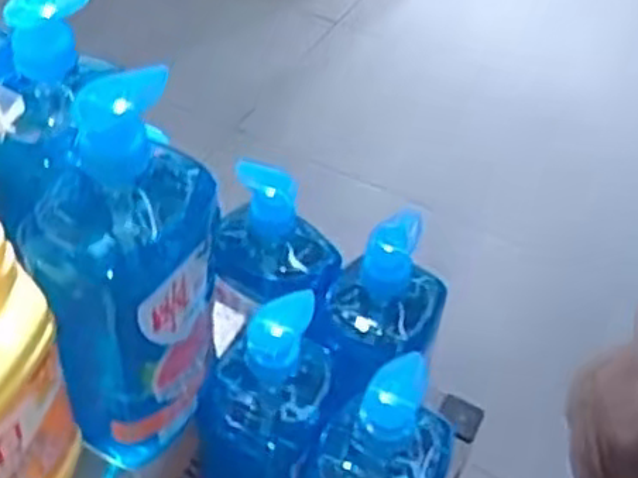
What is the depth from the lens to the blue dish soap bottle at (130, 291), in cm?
51.2
